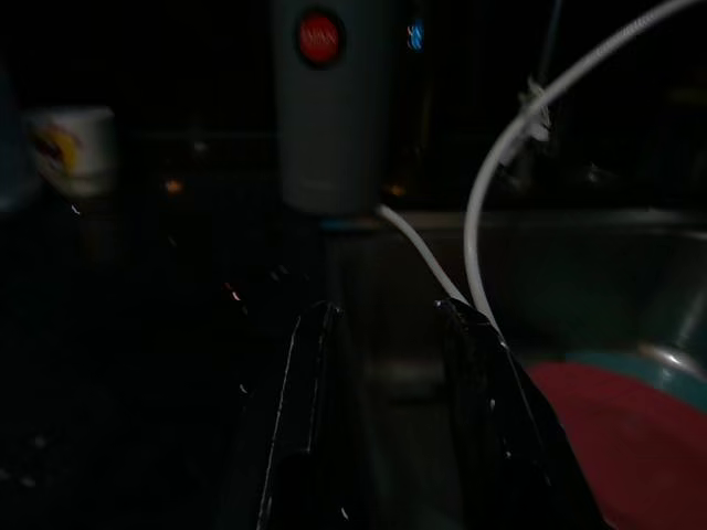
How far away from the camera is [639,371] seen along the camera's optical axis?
548mm

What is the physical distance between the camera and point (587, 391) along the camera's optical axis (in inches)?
17.02

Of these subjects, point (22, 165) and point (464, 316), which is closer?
point (464, 316)

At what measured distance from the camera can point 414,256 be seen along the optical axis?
1.571 ft

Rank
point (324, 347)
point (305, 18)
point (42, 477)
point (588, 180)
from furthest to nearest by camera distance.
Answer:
point (588, 180)
point (305, 18)
point (42, 477)
point (324, 347)

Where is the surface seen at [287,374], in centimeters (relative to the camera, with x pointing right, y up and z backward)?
(-1.2, -2.0, -7.7)

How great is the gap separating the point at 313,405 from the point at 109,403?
178 millimetres

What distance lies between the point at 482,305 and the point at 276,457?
32.7 cm

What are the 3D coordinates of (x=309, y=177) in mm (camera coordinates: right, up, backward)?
(-44, 78, -423)

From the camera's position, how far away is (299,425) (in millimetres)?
67

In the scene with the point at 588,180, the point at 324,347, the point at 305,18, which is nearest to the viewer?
the point at 324,347

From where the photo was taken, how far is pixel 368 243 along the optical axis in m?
0.462

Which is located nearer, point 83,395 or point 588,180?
point 83,395

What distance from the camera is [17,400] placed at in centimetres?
20.5

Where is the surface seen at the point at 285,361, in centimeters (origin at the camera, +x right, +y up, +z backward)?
(-1.3, -1.9, -8.2)

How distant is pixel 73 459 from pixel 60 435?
0.054 ft

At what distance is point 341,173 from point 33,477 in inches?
12.51

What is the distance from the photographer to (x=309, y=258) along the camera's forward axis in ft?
1.179

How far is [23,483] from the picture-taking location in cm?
17.0

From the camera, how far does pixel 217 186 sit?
0.500 m

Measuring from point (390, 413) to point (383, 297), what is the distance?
123 millimetres

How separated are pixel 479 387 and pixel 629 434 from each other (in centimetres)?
41.3

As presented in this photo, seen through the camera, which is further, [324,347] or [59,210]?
[59,210]
